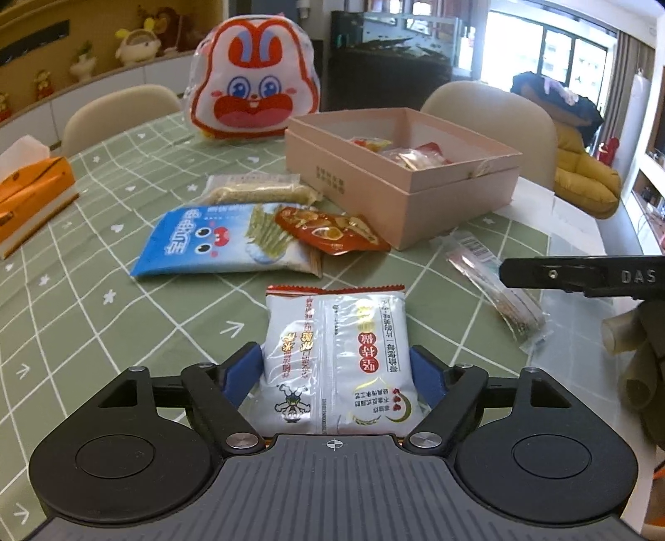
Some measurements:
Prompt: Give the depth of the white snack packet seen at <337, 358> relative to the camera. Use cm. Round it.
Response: 14 centimeters

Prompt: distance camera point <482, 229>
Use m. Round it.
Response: 0.28 meters

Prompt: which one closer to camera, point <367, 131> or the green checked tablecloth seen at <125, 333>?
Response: the green checked tablecloth seen at <125, 333>

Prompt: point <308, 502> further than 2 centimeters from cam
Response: yes

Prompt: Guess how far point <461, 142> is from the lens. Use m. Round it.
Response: 0.36 meters

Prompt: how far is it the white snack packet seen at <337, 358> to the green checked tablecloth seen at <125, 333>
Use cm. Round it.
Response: 15 centimeters

